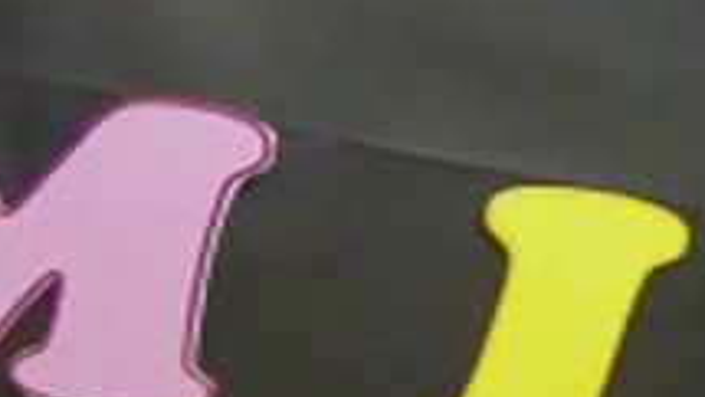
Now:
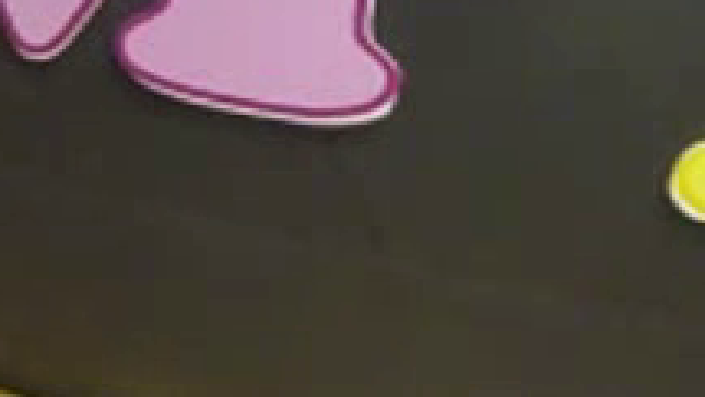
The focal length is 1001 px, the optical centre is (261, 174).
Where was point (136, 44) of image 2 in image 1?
[23, 372]
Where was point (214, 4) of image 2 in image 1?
[81, 346]
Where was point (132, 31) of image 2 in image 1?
[20, 363]
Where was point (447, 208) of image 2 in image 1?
out of view
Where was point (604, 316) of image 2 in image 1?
out of view
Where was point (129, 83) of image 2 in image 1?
out of view
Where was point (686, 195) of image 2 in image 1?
out of view
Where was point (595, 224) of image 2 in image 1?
out of view
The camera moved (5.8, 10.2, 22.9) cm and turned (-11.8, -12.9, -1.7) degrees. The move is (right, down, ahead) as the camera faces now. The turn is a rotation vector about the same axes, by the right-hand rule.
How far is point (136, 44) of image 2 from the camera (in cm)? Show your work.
Same point in image 1: (23, 372)
Lens distortion: too large to triangulate
Estimated depth ≈ 59.0 cm
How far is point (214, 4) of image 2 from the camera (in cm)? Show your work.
Same point in image 1: (81, 346)
Lens distortion: too large to triangulate
Estimated depth ≈ 57.4 cm
